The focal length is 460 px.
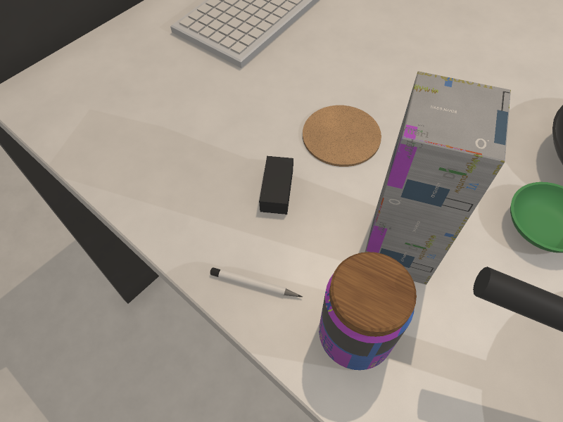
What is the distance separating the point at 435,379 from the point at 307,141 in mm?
295

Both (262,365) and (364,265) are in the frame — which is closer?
(364,265)

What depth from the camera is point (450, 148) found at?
30.2 cm

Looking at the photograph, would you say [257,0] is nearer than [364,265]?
No

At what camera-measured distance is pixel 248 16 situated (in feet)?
2.189

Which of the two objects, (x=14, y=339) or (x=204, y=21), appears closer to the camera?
(x=204, y=21)

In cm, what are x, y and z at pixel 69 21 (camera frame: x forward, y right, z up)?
(64.6, -29.5, 26.3)

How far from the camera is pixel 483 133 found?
30.8 cm

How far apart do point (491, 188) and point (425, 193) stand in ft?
0.724

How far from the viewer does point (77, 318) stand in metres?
1.194

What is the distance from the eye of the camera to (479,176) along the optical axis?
314 millimetres

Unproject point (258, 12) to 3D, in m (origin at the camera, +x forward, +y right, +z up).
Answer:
(0.672, -0.033, 0.287)

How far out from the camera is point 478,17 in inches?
27.11

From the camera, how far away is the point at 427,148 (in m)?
0.307

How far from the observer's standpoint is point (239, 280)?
460mm

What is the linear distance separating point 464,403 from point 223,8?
1.940 feet

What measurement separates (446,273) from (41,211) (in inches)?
49.47

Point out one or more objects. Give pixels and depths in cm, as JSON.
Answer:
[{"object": "block", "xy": [276, 185], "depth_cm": 50.3}, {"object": "box", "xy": [438, 169], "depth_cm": 32.1}, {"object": "jar", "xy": [366, 309], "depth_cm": 33.7}, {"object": "coaster", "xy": [341, 136], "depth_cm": 56.2}]
